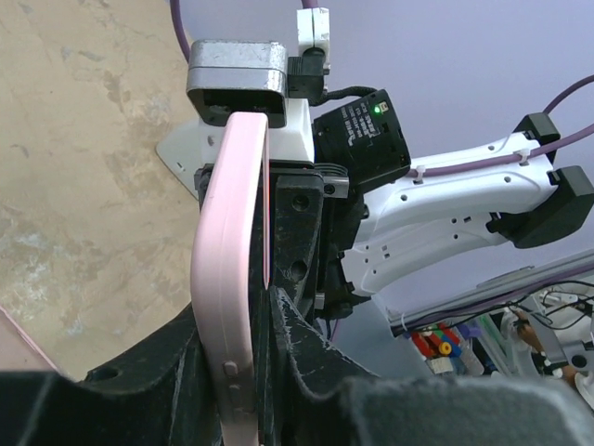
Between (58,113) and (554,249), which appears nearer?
(58,113)

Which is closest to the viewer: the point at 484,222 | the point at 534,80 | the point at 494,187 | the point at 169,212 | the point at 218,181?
the point at 218,181

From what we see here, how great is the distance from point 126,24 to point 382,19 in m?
0.439

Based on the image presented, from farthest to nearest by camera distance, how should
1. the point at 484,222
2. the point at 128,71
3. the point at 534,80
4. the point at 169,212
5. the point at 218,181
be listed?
the point at 534,80, the point at 128,71, the point at 169,212, the point at 484,222, the point at 218,181

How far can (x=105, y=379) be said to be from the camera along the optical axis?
64 millimetres

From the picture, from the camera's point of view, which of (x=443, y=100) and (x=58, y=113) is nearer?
(x=58, y=113)

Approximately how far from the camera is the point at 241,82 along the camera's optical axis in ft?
0.513

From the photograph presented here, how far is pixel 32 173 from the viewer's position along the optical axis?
1.371 feet

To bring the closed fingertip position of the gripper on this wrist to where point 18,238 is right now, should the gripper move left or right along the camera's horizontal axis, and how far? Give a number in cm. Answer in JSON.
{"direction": "left", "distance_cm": 26.0}

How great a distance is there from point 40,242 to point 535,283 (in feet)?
2.615

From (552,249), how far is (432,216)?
0.520m

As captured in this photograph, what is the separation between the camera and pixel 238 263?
0.078m

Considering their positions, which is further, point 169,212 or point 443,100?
point 443,100

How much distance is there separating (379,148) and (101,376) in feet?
0.737

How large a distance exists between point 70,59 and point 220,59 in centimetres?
49.7

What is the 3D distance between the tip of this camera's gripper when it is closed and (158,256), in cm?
39.0

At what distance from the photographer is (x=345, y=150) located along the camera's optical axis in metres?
0.262

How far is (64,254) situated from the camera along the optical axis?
407 mm

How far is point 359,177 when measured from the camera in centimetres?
27.1

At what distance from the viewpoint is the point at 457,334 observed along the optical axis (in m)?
1.068

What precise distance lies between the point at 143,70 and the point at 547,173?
58.5cm

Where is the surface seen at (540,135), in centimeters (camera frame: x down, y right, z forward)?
(-7.8, 21.5, 36.9)

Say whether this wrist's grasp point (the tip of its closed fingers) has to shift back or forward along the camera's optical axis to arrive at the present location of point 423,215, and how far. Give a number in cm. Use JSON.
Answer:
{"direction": "forward", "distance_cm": 21.5}

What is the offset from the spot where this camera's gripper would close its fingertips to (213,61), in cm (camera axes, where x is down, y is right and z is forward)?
(-9.0, -1.4, 1.0)

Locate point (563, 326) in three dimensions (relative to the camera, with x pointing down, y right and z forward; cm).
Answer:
(20.1, 51.4, 80.4)

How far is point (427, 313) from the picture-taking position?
0.872m

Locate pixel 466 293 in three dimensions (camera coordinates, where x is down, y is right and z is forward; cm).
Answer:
(14.2, 34.1, 83.2)
